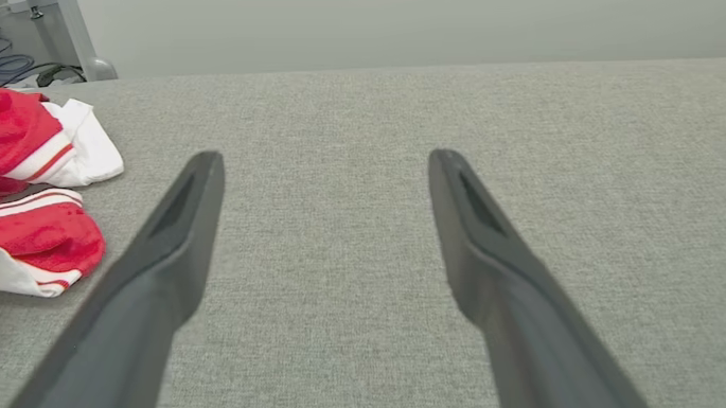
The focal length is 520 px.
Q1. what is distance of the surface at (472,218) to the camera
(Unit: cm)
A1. 8.8 centimetres.

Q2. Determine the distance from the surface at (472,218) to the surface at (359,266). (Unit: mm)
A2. 199 millimetres.

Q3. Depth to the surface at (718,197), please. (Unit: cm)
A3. 32.3 centimetres.

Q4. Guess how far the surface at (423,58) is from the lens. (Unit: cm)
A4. 69.5 centimetres.

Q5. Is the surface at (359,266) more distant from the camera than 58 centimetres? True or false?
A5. False.

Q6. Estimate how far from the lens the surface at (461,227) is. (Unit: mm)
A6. 87 millimetres.

